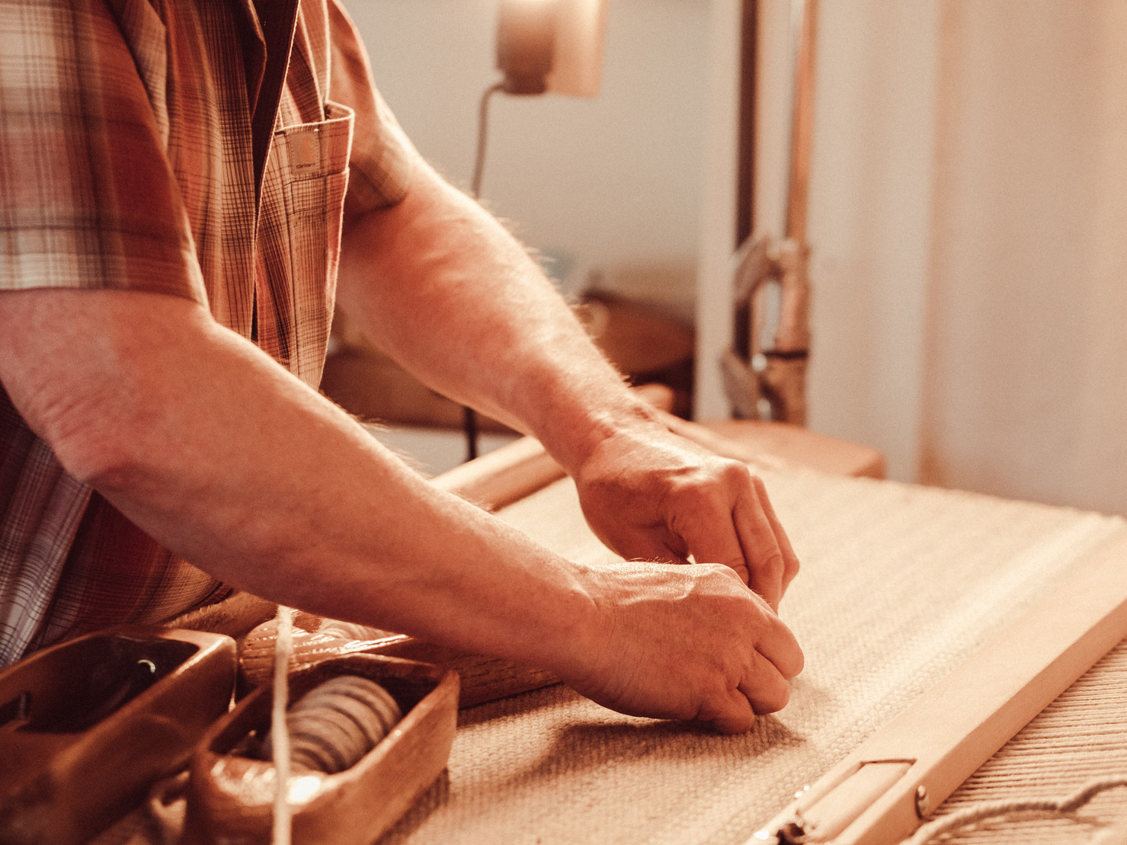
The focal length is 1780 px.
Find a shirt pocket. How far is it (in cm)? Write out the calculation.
Position in the image: (303, 238)
Edge pixels: (291, 368), (331, 104)
Size in pixels = √((331 − 291)² + (368 − 104)²) = 267 px
Real size ≈ 13.5 cm
Distance from the camera = focal length × real size / size in pixels = 1780 × 13.5 / 267 = 90.0 cm
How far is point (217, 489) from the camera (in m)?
0.677
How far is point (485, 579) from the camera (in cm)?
71.5
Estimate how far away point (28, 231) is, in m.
0.656
